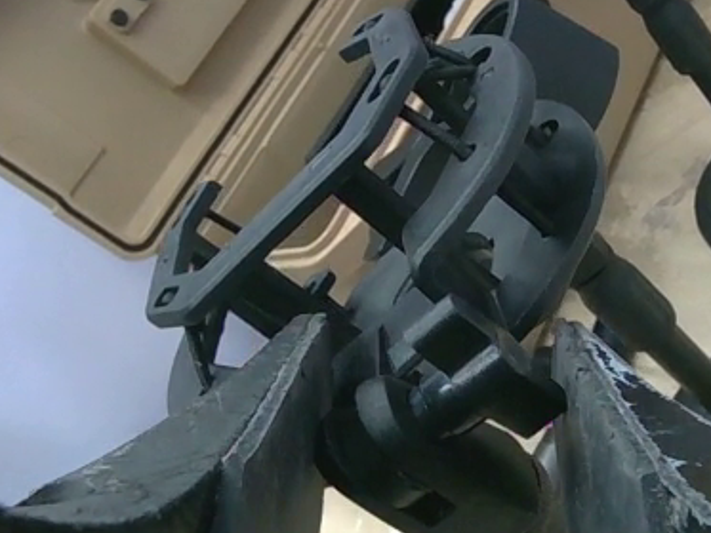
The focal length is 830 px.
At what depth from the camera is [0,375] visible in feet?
2.640

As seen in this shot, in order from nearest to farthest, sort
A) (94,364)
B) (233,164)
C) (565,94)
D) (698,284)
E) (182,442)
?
(182,442), (565,94), (698,284), (233,164), (94,364)

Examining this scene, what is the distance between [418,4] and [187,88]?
20.6 centimetres

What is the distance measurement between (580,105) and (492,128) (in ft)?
0.314

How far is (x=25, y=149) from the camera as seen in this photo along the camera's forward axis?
605mm

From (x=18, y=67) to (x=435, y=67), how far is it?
0.514 meters

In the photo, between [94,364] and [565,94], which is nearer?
[565,94]

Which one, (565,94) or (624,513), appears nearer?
(624,513)

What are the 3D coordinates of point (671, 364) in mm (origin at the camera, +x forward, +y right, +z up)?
(322, 128, -40)

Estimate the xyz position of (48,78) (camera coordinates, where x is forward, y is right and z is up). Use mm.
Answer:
(619, -218, 136)

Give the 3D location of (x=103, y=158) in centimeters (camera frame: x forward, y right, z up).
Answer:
(63.4, -18.3, 8.0)

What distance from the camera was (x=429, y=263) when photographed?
14.0 centimetres

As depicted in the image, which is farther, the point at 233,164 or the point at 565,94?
the point at 233,164

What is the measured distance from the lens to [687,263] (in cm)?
47.0

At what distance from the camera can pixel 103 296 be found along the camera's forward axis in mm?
816

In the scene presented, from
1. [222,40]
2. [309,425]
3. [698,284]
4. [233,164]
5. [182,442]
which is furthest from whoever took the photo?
[222,40]

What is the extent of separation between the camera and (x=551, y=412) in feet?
0.416

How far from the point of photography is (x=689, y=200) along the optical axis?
49.8 centimetres

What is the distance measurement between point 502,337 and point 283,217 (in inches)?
1.91

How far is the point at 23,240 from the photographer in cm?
77.6

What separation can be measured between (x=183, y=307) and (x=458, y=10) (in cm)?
38.2

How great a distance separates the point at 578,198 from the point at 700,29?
0.275 metres

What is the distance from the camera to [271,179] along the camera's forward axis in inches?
25.05
